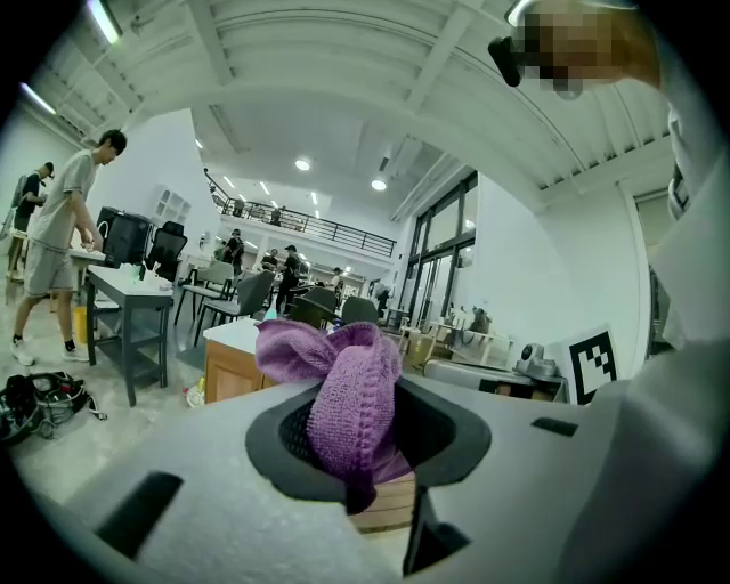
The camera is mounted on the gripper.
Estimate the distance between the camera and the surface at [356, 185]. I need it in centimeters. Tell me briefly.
That's 573 centimetres.
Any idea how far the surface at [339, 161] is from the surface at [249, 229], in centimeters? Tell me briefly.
Just about 406 centimetres.
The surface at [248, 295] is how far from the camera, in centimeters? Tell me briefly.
117 centimetres or so.
